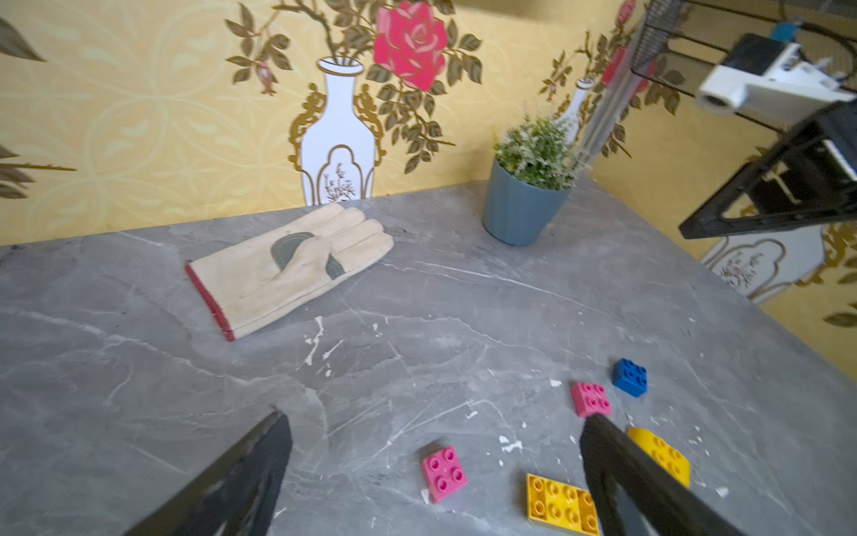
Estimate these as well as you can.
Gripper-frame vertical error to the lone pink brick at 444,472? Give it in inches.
It's 7.6 inches down.

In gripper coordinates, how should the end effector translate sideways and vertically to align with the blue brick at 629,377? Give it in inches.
You'd move 9.6 inches right and 7.9 inches down.

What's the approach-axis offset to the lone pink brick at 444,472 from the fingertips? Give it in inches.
3.8 inches from the fingertips.

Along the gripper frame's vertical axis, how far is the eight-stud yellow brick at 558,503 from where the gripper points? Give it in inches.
The gripper should go 8.6 inches down.

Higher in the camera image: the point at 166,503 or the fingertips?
The fingertips are higher in the camera image.

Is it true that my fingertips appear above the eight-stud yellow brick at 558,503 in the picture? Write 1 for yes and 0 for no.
1.

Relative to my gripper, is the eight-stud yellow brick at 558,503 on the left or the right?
Should be right.

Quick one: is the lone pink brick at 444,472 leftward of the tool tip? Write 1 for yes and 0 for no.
0

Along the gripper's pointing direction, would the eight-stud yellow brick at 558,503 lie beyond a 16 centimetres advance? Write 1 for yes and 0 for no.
0

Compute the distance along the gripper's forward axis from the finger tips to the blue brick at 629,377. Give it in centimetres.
The blue brick at 629,377: 20.6 centimetres.

